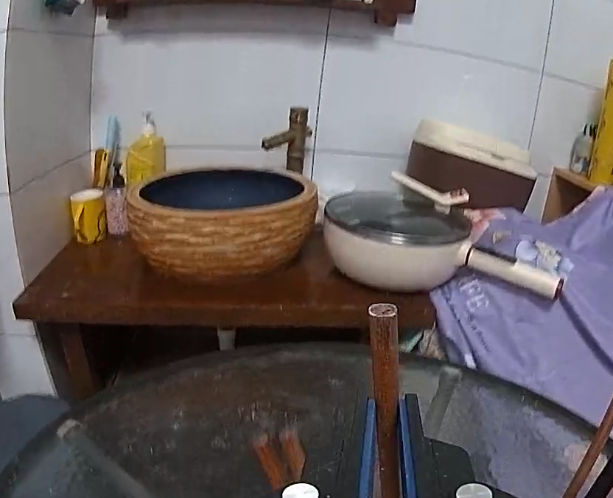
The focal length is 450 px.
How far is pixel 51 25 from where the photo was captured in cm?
75.3

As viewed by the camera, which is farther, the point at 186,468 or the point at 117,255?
the point at 117,255

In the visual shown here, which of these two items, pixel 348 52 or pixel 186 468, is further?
pixel 348 52

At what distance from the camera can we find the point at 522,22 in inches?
39.64

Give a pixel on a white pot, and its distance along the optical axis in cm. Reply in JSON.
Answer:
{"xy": [397, 254], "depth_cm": 74.5}

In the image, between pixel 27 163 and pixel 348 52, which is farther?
pixel 348 52

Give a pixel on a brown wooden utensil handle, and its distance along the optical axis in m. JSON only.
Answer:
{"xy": [382, 363], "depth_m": 0.111}

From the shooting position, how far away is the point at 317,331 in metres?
0.780

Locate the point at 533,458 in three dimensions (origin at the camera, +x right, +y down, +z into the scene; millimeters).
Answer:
(258, 243, 435)

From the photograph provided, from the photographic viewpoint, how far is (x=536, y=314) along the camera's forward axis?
2.372 ft

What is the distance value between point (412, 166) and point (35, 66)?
0.862 metres

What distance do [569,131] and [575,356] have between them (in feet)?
2.513

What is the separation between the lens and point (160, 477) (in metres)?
0.410

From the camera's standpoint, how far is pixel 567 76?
1.065 metres

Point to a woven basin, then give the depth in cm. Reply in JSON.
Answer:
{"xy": [219, 223], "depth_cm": 72.9}

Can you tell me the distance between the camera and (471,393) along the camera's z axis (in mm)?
553

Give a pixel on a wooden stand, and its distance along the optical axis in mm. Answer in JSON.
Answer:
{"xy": [214, 297], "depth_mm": 768}

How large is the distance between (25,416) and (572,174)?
4.934 feet

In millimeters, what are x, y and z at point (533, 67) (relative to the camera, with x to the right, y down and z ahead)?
(594, -517, 1057)

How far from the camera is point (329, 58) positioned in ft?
3.420

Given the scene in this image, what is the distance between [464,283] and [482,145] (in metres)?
0.341
